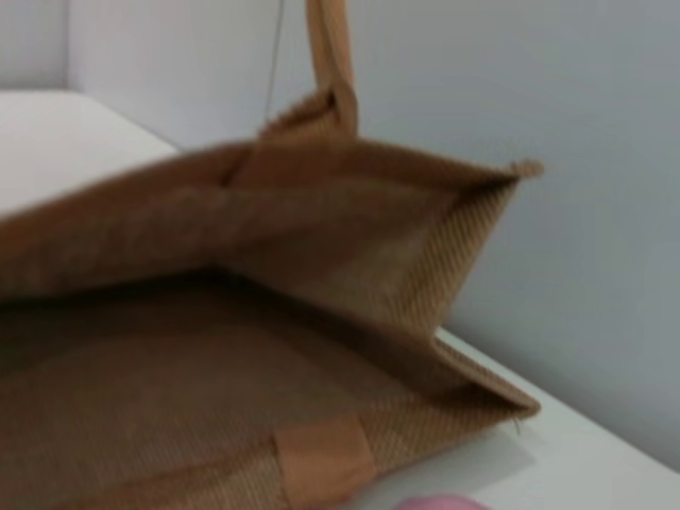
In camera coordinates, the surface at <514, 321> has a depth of 16.6 in.
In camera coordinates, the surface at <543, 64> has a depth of 14.8 in.
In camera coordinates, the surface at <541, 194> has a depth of 15.5 in.
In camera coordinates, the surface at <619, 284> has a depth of 14.7 in.
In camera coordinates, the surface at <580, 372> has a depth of 15.8 in.
